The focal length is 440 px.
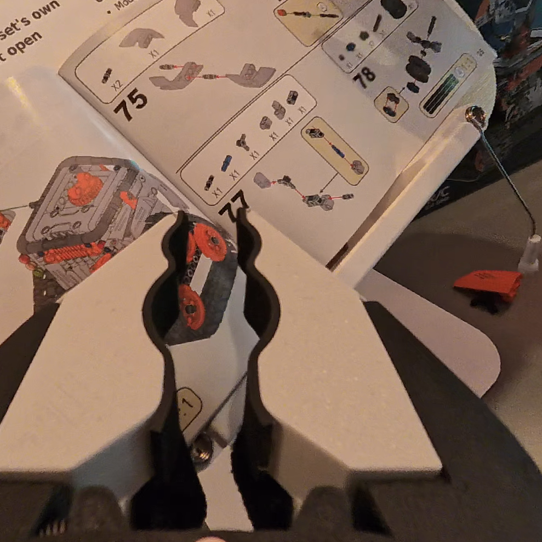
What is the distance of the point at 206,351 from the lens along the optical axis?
0.461 feet

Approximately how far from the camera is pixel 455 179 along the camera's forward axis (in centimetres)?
41.0

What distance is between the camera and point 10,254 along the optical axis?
0.420ft

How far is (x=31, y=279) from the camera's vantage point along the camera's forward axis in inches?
5.07

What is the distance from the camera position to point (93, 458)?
0.062 metres

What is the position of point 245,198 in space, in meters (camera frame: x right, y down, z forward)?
(-0.011, -0.028, 0.170)

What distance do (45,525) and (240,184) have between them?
134 millimetres

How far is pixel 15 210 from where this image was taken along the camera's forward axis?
12.9 cm

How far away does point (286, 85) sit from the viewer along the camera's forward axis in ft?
0.624

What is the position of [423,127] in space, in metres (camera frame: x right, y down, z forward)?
(0.069, -0.067, 0.216)

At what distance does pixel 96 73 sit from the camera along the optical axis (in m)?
0.159

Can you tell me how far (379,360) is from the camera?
84 mm

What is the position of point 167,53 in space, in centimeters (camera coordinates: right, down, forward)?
(-4.3, -8.8, 17.2)
